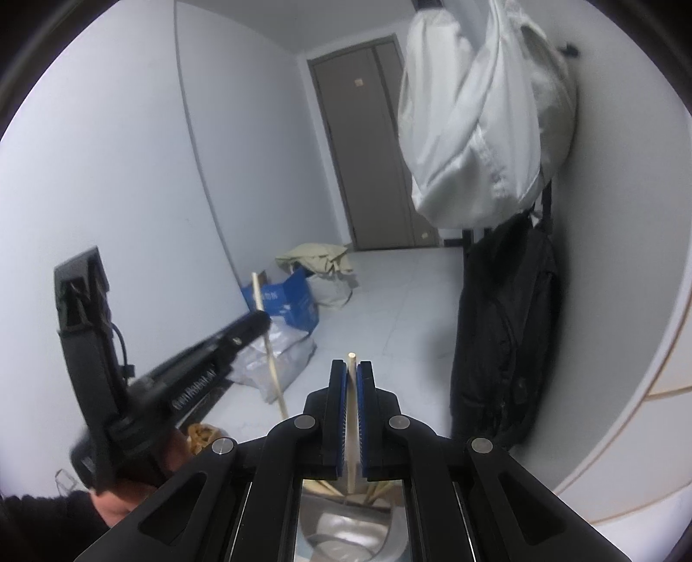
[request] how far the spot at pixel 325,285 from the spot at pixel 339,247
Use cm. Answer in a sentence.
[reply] The actual distance between the spot at pixel 325,285 and the spot at pixel 339,247 is close to 23.5 cm.
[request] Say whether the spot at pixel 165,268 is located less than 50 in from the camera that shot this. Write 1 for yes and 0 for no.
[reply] 1
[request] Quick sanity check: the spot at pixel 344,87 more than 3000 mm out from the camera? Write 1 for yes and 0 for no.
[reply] 0
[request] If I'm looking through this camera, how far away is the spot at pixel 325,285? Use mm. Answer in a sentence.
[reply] The spot at pixel 325,285 lies at roughly 1560 mm from the camera.
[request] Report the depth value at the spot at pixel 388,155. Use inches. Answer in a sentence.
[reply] From the lens, the spot at pixel 388,155 is about 78.1 in away.
